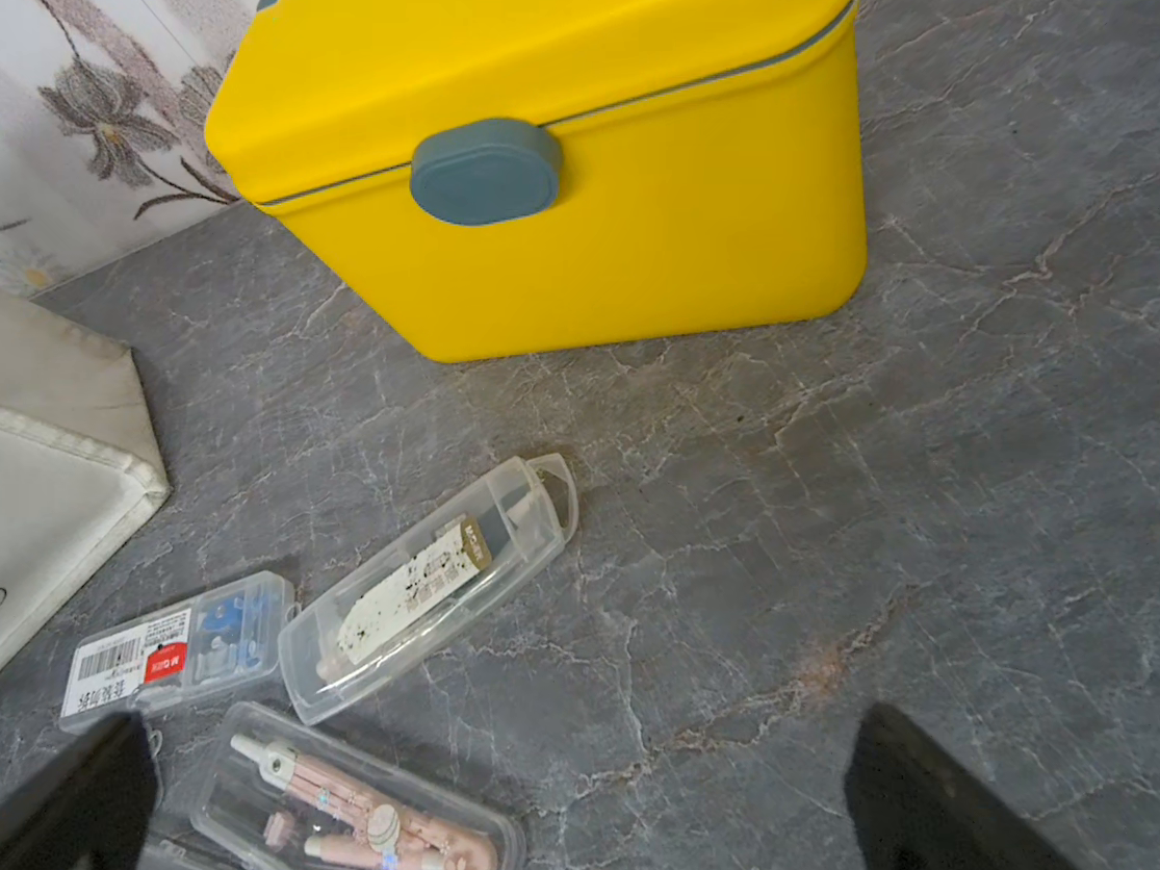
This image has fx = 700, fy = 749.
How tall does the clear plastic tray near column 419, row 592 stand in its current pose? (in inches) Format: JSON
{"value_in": 0.7}
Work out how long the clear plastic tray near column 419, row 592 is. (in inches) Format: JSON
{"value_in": 5.7}
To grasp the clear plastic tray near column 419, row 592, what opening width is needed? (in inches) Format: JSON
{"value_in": 1.8}
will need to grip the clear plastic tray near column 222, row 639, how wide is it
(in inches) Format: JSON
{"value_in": 1.8}
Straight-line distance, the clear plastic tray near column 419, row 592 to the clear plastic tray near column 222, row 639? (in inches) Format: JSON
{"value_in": 4.2}
